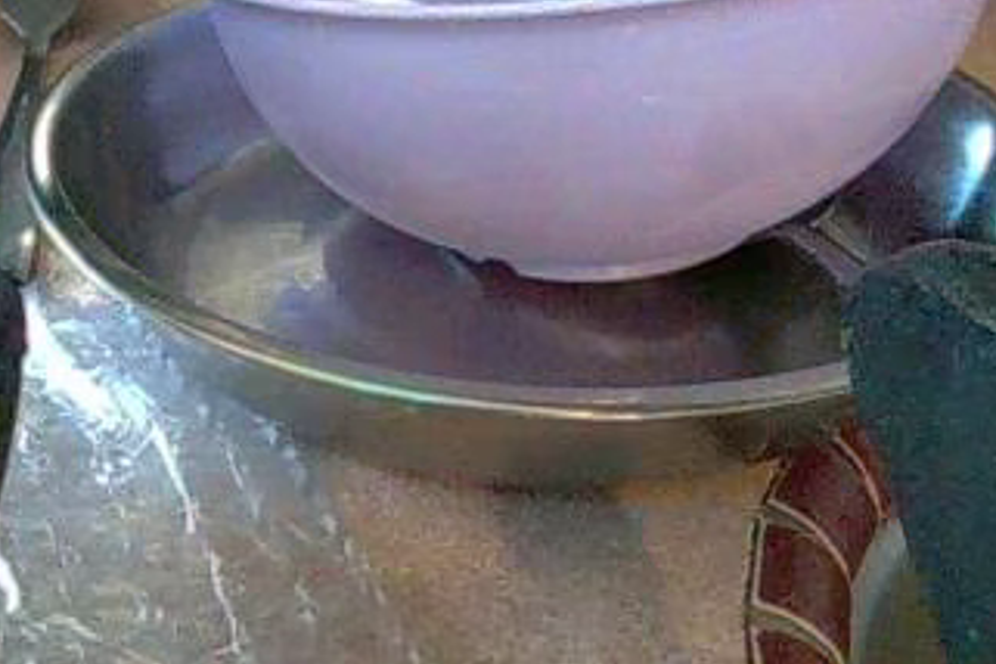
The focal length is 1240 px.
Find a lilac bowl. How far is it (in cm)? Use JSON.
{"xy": [541, 128], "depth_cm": 17.1}
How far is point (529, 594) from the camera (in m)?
0.169
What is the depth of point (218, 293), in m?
0.234
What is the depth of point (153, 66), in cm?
25.7
